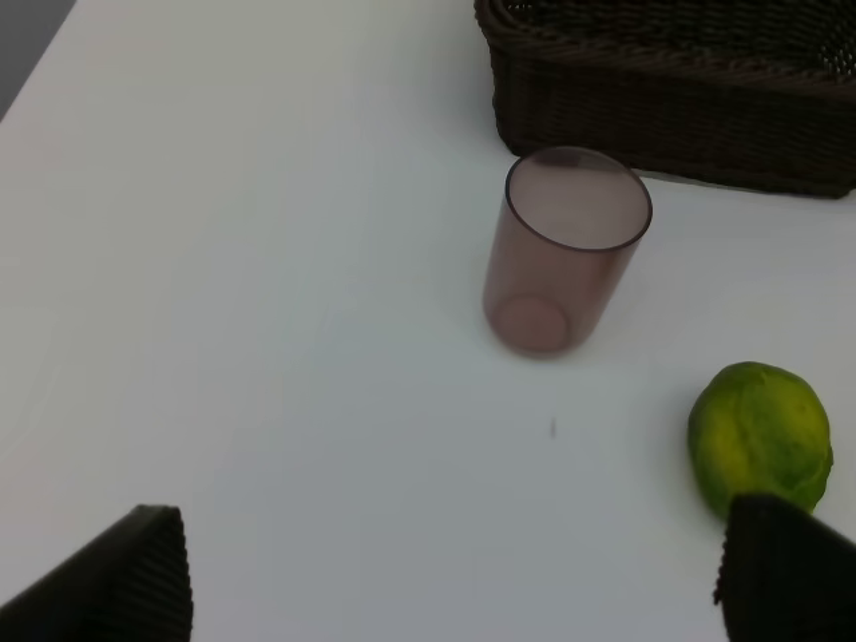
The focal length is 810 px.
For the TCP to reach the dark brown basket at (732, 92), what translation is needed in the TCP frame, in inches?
6.5 to the right / 0.7 up / 14.5 forward
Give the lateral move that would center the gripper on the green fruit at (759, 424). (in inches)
5.6 to the right
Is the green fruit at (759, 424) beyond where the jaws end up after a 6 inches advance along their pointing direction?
yes
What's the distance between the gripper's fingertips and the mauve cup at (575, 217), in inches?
11.9
